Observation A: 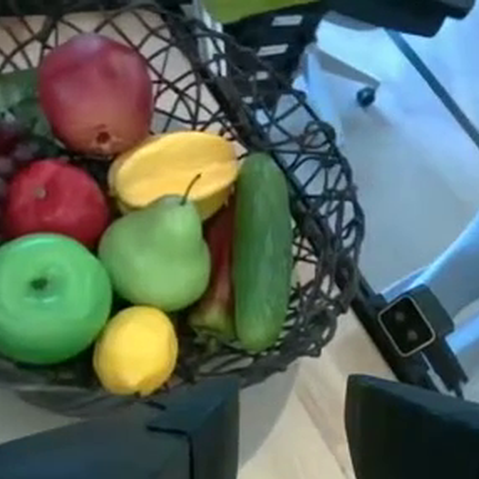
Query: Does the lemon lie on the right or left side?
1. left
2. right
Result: 1
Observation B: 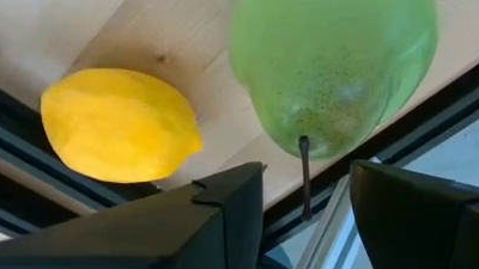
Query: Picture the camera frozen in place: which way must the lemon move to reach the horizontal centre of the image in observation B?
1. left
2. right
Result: 2
